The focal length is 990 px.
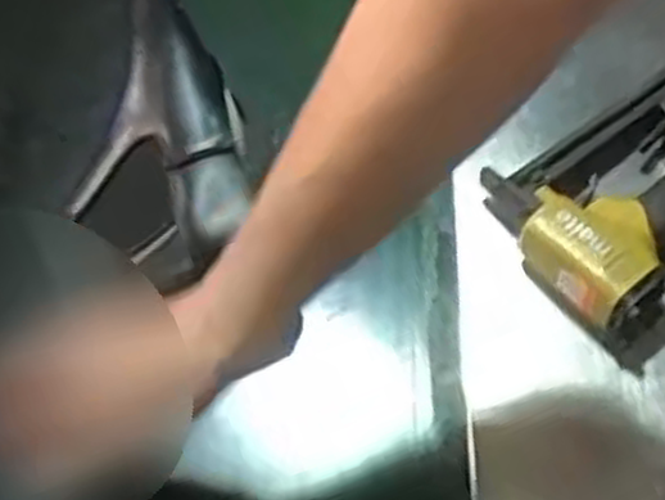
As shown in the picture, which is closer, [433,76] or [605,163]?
[433,76]

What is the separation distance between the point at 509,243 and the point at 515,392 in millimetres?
105

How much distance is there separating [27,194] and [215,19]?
1.880ft

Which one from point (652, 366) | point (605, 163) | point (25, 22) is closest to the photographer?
point (652, 366)

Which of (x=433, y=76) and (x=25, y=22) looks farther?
(x=25, y=22)

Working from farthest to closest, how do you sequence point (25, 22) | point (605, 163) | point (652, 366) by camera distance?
point (25, 22) > point (605, 163) > point (652, 366)

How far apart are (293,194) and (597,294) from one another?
236 mm

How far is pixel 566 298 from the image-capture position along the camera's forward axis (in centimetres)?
61.2

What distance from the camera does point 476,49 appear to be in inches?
15.70

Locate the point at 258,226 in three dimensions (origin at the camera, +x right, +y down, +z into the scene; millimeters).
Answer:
(-32, -11, 449)

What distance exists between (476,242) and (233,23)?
0.70 meters

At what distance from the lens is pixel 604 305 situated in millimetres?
587

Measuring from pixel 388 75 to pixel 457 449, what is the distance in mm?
290

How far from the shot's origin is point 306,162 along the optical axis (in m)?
0.44

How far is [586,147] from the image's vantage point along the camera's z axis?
667 mm

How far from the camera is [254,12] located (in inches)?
49.81

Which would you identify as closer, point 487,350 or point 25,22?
point 487,350

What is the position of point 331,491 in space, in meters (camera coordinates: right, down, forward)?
(0.001, 0.147, 0.615)

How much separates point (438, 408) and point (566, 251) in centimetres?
12.9

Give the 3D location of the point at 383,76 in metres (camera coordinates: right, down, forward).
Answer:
(0.022, -0.073, 0.412)

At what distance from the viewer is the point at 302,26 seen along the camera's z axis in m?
1.30

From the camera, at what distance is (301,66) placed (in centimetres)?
134.8

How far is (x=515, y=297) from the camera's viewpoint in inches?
25.72
